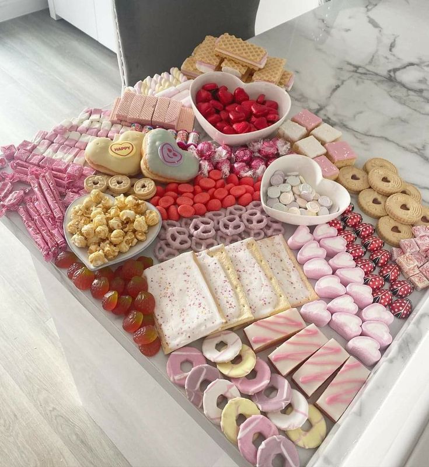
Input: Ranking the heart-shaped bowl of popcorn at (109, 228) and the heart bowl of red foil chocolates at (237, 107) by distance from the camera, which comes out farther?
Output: The heart bowl of red foil chocolates
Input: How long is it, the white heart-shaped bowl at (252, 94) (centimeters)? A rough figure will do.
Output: 17 cm
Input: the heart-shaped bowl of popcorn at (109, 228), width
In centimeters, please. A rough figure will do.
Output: 14 cm
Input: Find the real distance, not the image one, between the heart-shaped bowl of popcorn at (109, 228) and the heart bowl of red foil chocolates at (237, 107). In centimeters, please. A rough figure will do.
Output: 32 cm
